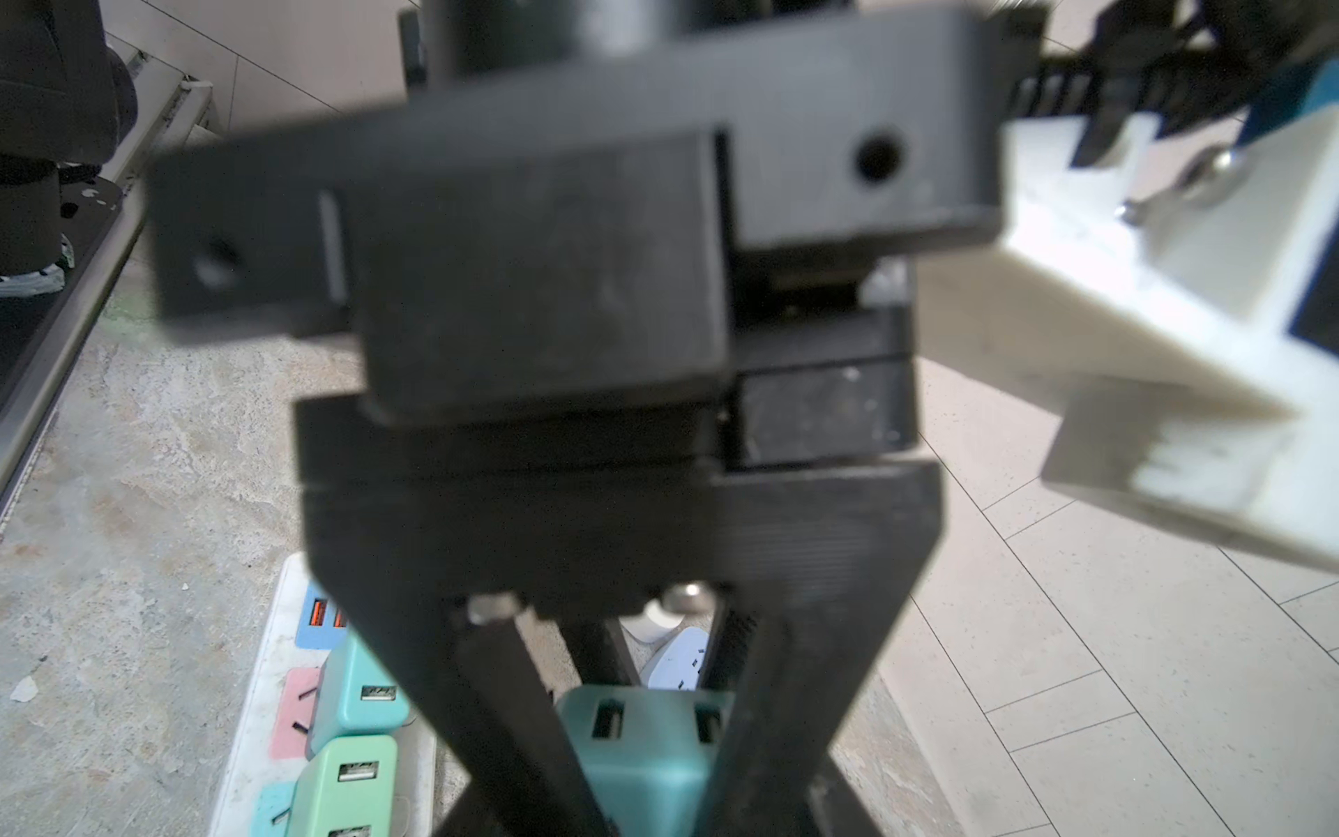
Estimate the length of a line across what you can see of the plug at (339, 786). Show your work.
Physical span ≈ 3.5 cm
Opposite edges: (296, 786), (393, 786)
Apparent span = 393 - 296 = 97 px
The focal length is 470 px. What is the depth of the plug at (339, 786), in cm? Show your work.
Depth = focal length * physical span / apparent span = 470 * 3.5 / 97 = 17.0 cm
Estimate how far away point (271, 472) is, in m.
0.286
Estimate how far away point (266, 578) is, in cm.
25.2
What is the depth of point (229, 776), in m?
0.181
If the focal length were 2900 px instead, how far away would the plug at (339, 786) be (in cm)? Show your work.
Depth = focal length * physical span / apparent span = 2900 * 3.5 / 97 = 104.6 cm
